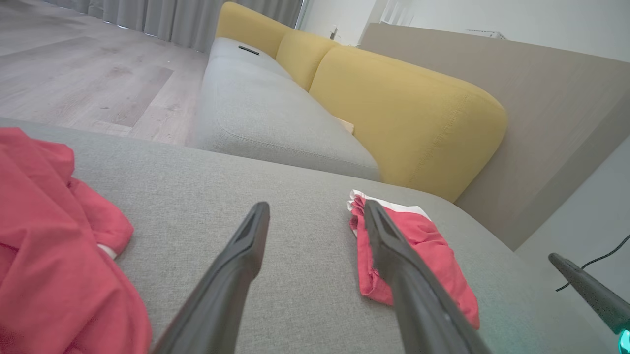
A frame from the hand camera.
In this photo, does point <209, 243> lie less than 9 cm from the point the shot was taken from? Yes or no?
no

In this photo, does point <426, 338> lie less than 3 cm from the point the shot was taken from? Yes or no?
no

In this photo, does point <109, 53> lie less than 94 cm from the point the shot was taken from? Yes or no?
no

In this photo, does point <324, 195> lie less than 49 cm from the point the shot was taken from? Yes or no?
yes

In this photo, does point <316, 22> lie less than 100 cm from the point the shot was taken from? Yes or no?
no

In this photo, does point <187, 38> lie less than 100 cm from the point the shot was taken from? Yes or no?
no

